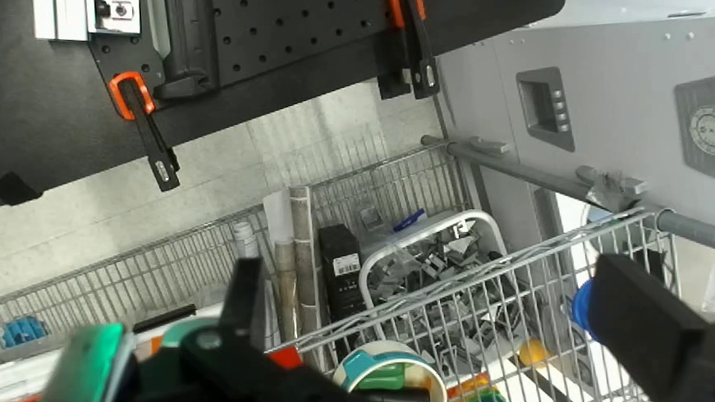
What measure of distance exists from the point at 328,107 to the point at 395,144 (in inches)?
7.23

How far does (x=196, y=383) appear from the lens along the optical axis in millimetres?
110

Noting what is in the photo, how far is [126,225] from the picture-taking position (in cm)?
127.6

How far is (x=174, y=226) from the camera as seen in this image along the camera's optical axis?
4.286ft

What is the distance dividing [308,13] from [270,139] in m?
0.784

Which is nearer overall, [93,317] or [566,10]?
[566,10]

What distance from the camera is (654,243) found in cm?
83.0

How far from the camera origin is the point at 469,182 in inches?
54.05

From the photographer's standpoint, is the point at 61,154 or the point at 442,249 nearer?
the point at 61,154

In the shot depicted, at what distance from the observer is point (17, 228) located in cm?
121.0

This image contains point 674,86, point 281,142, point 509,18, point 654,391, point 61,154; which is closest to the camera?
point 654,391

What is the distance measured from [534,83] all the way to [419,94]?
0.448 m

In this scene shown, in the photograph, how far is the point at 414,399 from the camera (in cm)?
69.6

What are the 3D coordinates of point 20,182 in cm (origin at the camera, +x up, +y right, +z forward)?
(1.7, -30.5, 52.7)

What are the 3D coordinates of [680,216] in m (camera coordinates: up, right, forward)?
(-0.019, 0.393, 0.761)

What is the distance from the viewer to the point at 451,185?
141.2cm

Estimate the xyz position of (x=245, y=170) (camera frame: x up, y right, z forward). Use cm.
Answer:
(6.8, -24.9, 132.7)

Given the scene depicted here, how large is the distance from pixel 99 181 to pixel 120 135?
771 mm

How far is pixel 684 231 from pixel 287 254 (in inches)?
28.86

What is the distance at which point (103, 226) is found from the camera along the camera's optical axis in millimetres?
1261

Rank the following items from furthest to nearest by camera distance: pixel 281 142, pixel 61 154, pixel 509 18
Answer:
pixel 281 142 → pixel 509 18 → pixel 61 154

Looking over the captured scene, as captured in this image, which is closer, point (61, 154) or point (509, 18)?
point (61, 154)

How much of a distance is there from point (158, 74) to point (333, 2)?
0.571ft
